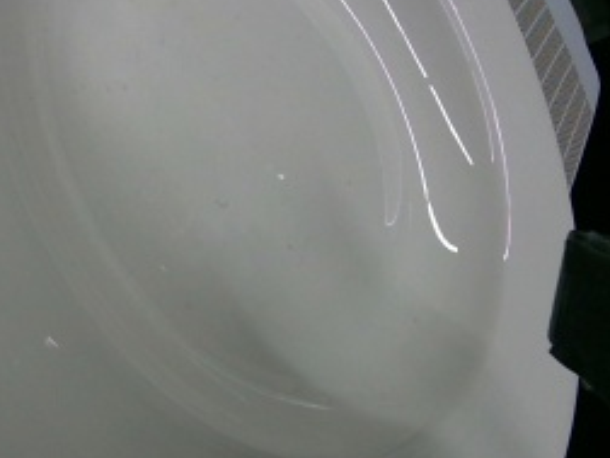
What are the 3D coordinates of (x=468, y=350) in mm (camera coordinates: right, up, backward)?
(43, -32, -148)

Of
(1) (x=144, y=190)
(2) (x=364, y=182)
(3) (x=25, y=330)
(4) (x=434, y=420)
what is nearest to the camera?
(3) (x=25, y=330)

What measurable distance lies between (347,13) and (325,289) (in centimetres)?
8.7

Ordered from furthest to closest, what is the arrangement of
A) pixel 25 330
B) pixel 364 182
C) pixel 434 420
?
pixel 364 182 → pixel 434 420 → pixel 25 330

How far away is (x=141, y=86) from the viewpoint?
0.364ft

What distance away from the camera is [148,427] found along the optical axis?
0.256 ft

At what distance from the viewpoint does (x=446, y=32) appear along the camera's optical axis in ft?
0.578

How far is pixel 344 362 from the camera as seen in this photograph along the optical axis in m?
0.132

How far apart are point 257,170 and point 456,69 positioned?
8.7 cm

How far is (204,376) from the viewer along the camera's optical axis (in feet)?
0.326

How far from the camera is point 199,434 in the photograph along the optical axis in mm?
87

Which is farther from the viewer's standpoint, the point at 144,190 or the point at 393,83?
the point at 393,83

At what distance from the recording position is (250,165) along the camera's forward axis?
0.423ft

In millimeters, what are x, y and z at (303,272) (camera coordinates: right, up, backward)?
(-1, -11, -136)

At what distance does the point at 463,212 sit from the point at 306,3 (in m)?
0.081

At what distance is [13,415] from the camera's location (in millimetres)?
61

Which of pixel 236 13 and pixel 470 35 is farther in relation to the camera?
pixel 470 35

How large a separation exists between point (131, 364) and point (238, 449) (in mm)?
24

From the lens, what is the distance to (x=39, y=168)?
0.279ft

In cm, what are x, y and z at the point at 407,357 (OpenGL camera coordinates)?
(2.6, -3.3, -14.1)

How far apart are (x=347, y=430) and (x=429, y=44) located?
12.4 cm

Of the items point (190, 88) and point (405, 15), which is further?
point (405, 15)

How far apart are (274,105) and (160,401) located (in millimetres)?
83
